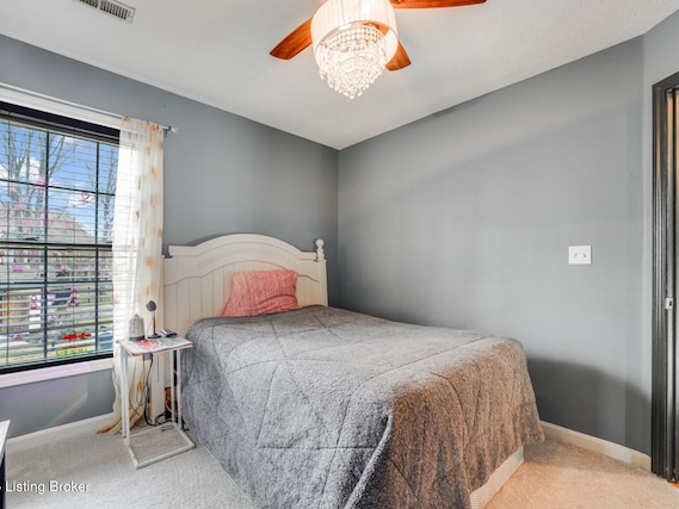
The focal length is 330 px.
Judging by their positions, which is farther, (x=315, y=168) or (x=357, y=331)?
(x=315, y=168)

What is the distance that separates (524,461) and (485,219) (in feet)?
5.26

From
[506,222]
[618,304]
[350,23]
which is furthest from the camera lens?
[506,222]

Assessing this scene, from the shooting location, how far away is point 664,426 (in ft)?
5.76

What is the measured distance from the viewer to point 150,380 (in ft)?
7.58

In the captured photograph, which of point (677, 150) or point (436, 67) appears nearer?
point (677, 150)

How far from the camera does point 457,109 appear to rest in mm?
2738

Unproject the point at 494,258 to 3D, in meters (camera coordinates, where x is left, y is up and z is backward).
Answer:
(-1.17, -0.03, -2.50)

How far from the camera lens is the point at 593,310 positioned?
2.06 m

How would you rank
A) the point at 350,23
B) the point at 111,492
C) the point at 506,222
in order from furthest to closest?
the point at 506,222, the point at 111,492, the point at 350,23

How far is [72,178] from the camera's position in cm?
219

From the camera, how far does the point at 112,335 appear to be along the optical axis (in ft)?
7.65

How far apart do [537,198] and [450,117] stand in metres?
1.01

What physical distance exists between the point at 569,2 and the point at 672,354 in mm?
1895

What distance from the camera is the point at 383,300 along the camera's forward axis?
10.9 feet

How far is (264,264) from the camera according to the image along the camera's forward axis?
3.02 m

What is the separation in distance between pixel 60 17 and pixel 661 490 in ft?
13.1

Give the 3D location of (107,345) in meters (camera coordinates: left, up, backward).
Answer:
(1.63, -0.64, -2.33)

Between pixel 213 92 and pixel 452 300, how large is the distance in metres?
2.54

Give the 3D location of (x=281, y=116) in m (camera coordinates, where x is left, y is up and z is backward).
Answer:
(0.53, 1.24, -2.98)

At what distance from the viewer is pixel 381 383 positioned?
121 centimetres

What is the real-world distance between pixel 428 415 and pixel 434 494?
0.27 meters

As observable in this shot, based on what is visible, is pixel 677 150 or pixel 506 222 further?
pixel 506 222
